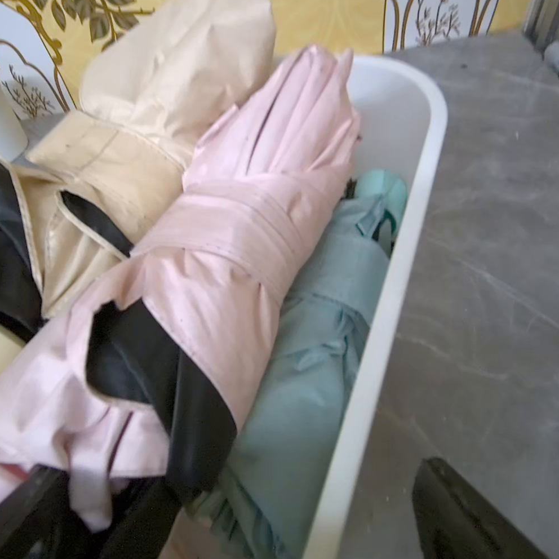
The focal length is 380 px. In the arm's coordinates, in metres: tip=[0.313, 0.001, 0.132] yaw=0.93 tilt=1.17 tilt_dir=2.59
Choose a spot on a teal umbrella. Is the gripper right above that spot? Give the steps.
Teal umbrella: pixel (325, 297)
Spot straight below the gripper: (239, 477)
Gap right in the picture ≈ 0.029 m
Gap up in the picture ≈ 0.060 m
Picture right, in the arm's axes = (cos(yaw), sin(yaw)) = (cos(0.93), sin(0.93)) = (0.598, 0.802)
Picture up, in the arm's axes = (-sin(yaw), cos(yaw)) = (-0.802, 0.598)
Move = gap right × picture right + gap up × picture up = 0.029 × (0.598, 0.802) + 0.060 × (-0.802, 0.598) = (-0.031, 0.059) m
New position = tip + move = (0.313, 0.001) + (-0.031, 0.059) = (0.282, 0.060) m
Length of the move = √((-0.031)² + 0.059²) = 0.067 m
Lined up (within 0.02 m)? 0.067 ≥ 0.02, so no
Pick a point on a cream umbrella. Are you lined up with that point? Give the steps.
Cream umbrella: pixel (173, 97)
Spot straight below the gripper: (239, 477)
Gap right in the picture ≈ -0.021 m
Gap up in the picture ≈ 0.120 m
Picture right, in the arm's axes = (cos(yaw), sin(yaw)) = (cos(0.93), sin(0.93)) = (0.598, 0.802)
Picture up, in the arm's axes = (-sin(yaw), cos(yaw)) = (-0.802, 0.598)
Move = gap right × picture right + gap up × picture up = -0.021 × (0.598, 0.802) + 0.120 × (-0.802, 0.598) = (-0.109, 0.055) m
New position = tip + move = (0.313, 0.001) + (-0.109, 0.055) = (0.204, 0.056) m
Length of the move = √((-0.109)² + 0.055²) = 0.122 m
Lined up (within 0.02 m)? 0.122 ≥ 0.02, so no
